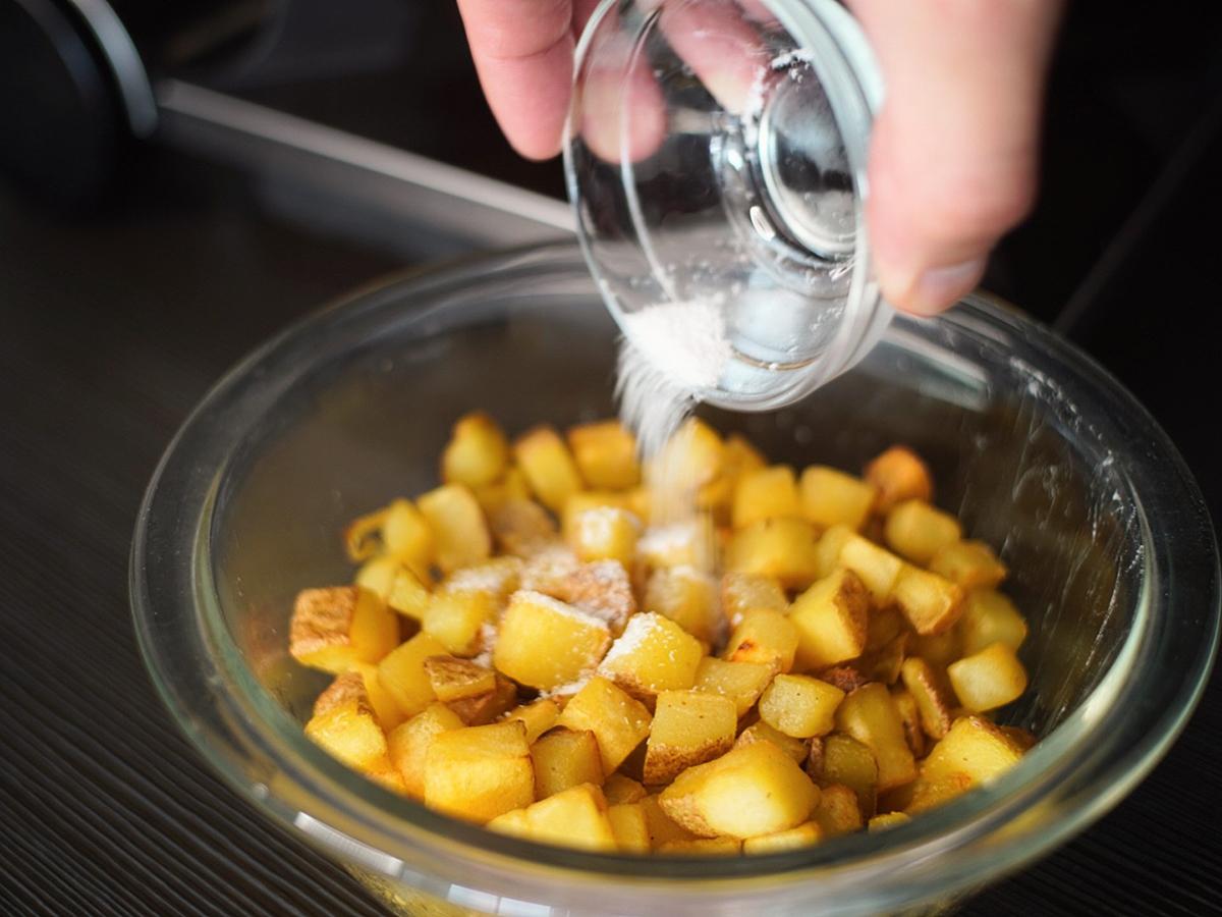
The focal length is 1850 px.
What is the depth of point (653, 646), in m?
0.369
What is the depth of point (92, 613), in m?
0.431
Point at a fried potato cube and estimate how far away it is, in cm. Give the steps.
Pixel: (741, 794)
Endpoints: (661, 803), (815, 787)
Size in the image = sqrt((815 - 661)**2 + (803 - 787)**2) = 155 px
Physical size ~ 2.8 cm
Depth = focal length * physical size / size in the image = 1850 * 2.8 / 155 = 33.4 cm
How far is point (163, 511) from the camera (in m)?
0.363
